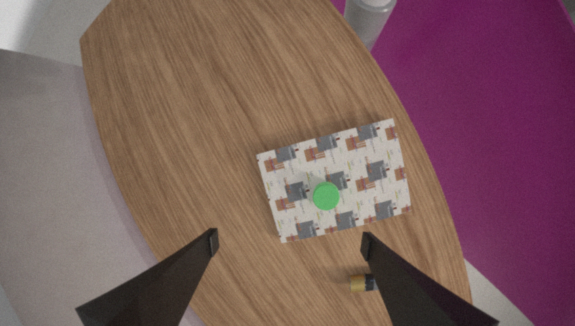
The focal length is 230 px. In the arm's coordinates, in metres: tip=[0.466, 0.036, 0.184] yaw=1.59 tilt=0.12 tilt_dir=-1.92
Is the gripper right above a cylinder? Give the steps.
Cylinder: pixel (326, 195)
Spot straight below the gripper: (307, 183)
Error right in the picture ≈ 0.029 m
Error up in the picture ≈ -0.013 m
Picture right, in the arm's axes = (cos(yaw), sin(yaw)) = (cos(1.59), sin(1.59)) = (-0.019, 1.000)
Picture up, in the arm's axes = (-sin(yaw), cos(yaw)) = (-1.000, -0.019)
Move = error right * picture right + error up * picture up = 0.029 * (-0.019, 1.000) + (-0.013) * (-1.000, -0.019) = (0.012, 0.029) m
Target = tip + move = (0.466, 0.036) + (0.012, 0.029) = (0.478, 0.065) m
Distance to move = sqrt(0.012^2 + 0.029^2) = 0.031 m
Lined up (within 0.02 m)? 0.031 >= 0.02, so no
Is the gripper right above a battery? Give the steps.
Battery: pixel (362, 283)
Spot straight below the gripper: (307, 183)
Error right in the picture ≈ 0.105 m
Error up in the picture ≈ -0.172 m
Picture right, in the arm's axes = (cos(yaw), sin(yaw)) = (cos(1.59), sin(1.59)) = (-0.019, 1.000)
Picture up, in the arm's axes = (-sin(yaw), cos(yaw)) = (-1.000, -0.019)
Move = error right * picture right + error up * picture up = 0.105 * (-0.019, 1.000) + (-0.172) * (-1.000, -0.019) = (0.170, 0.108) m
Target = tip + move = (0.466, 0.036) + (0.170, 0.108) = (0.636, 0.144) m
Distance to move = sqrt(0.170^2 + 0.108^2) = 0.201 m
Lined up (within 0.02 m)? 0.201 >= 0.02, so no
